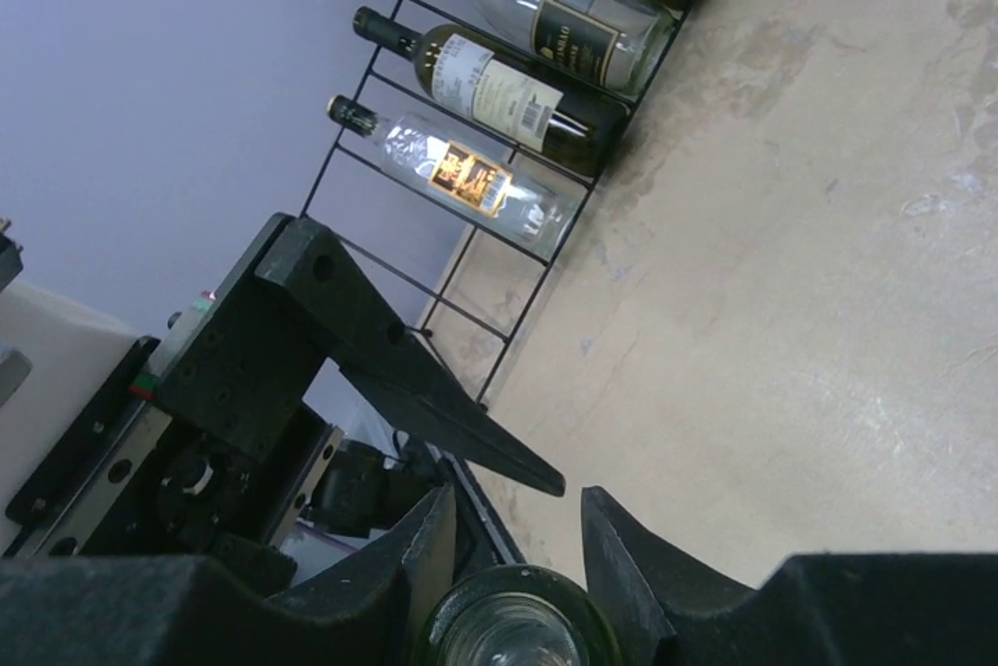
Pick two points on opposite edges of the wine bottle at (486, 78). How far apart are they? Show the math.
True size ≈ 7.2 cm
Edge pixels: (467, 117), (502, 46)
Apparent size = √((502 - 467)² + (117 - 46)²) = 79 px
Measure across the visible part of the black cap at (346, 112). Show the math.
True size ≈ 5.4 cm
Edge pixels: (328, 103), (374, 126)
Apparent size = √((374 - 328)² + (126 - 103)²) = 51 px
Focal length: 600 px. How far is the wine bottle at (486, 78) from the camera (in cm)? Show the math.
Depth = focal length · true size / apparent size = 600 · 7.2 / 79 = 54.7 cm
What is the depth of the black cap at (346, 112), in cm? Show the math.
Depth = focal length · true size / apparent size = 600 · 5.4 / 51 = 63.5 cm
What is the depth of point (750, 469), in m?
0.383
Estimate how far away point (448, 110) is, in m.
0.596
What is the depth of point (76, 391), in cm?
13.7
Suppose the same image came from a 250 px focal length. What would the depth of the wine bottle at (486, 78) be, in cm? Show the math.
Depth = focal length · true size / apparent size = 250 · 7.2 / 79 = 22.8 cm
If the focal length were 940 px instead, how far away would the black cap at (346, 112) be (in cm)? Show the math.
Depth = focal length · true size / apparent size = 940 · 5.4 / 51 = 99.5 cm
